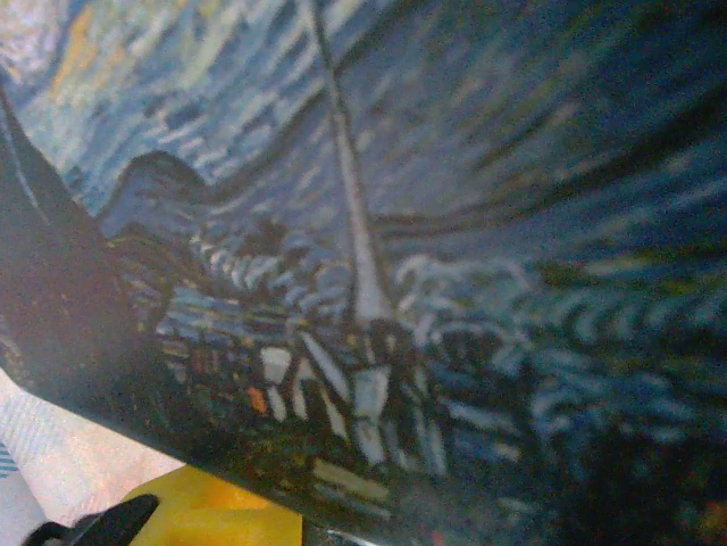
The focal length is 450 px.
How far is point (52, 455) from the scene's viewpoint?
1.393 ft

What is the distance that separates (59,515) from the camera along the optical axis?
0.507 meters

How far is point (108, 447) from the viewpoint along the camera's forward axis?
325 millimetres

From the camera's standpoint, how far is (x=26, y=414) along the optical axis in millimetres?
423

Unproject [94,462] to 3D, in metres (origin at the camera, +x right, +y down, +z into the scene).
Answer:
(-0.213, 0.152, 0.358)

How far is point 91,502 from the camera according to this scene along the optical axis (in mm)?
407

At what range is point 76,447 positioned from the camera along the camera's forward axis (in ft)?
1.219

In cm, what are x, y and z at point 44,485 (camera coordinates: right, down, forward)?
(-34.7, 23.3, 49.0)

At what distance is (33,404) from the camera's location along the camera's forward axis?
0.394 m

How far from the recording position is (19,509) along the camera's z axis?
0.577 m

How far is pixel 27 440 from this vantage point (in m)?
0.459

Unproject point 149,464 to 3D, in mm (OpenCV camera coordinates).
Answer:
(-138, 125, 292)
